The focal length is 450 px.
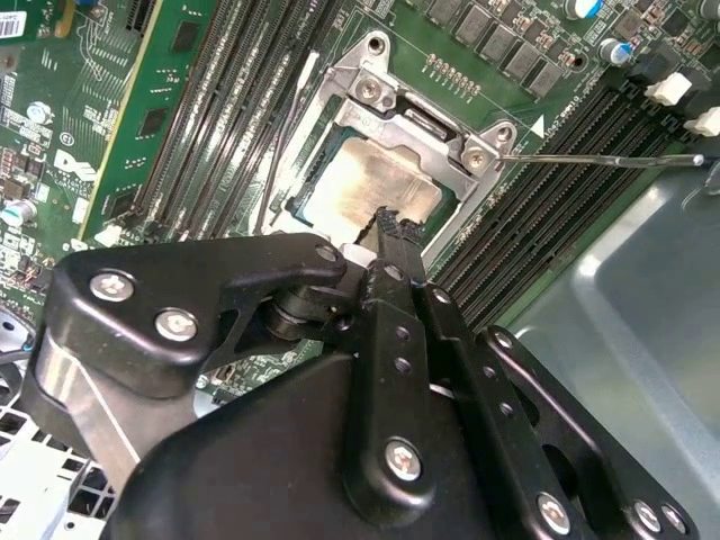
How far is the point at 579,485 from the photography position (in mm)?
92

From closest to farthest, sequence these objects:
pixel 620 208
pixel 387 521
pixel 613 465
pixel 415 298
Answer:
pixel 387 521
pixel 613 465
pixel 415 298
pixel 620 208

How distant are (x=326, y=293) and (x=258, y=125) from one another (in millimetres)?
84

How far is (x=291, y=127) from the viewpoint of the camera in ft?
0.531

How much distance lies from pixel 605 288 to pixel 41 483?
0.922 ft

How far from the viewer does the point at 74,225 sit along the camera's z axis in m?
0.186

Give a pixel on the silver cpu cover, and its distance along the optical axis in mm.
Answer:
(389, 99), 155 mm

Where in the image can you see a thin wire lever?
(609,161)

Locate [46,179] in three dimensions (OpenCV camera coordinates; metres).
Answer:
(-0.123, -0.035, 0.175)

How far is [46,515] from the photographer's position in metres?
0.214

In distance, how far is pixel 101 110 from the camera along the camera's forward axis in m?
0.161

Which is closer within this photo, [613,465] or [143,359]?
[143,359]

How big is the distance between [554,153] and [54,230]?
0.672 feet

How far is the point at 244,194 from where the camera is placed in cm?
17.6

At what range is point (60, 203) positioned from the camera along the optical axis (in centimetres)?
18.0

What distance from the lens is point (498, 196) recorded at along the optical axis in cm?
17.6

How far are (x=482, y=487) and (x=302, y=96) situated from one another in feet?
0.438

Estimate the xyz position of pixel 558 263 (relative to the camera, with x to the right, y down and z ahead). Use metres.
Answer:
(0.087, -0.002, 0.192)

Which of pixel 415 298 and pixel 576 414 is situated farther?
pixel 415 298
